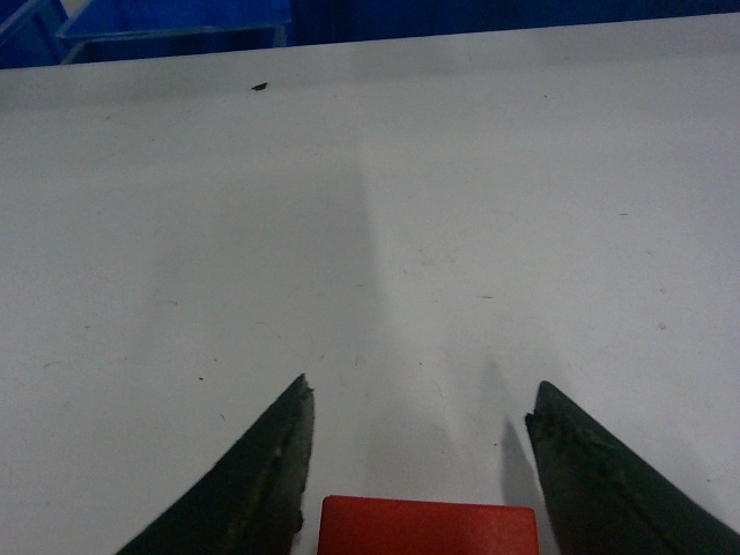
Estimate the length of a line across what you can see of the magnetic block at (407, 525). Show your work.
Physical size ~ 3.8 cm
Endpoints: (322, 525), (537, 525)
Apparent size = 537 - 322 = 215 px
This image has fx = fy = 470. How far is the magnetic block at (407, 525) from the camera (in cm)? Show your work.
Depth = focal length * physical size / apparent size = 470 * 3.8 / 215 = 8.3 cm
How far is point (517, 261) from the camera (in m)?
0.146
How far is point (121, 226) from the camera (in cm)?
15.8
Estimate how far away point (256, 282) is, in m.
0.143
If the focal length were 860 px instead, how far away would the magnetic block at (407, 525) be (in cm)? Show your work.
Depth = focal length * physical size / apparent size = 860 * 3.8 / 215 = 15.2 cm
